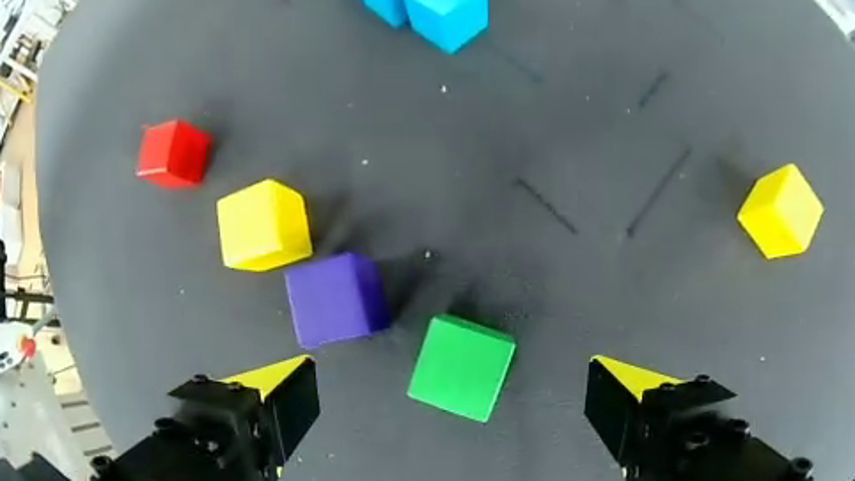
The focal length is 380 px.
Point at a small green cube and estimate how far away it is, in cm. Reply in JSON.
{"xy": [462, 366], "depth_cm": 11.8}
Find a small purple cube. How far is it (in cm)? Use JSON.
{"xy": [336, 299], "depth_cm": 12.6}
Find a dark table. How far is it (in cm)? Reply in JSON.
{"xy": [634, 137], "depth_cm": 15.9}
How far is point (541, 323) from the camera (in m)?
0.148
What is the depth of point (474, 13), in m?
0.159
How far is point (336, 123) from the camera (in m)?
0.172
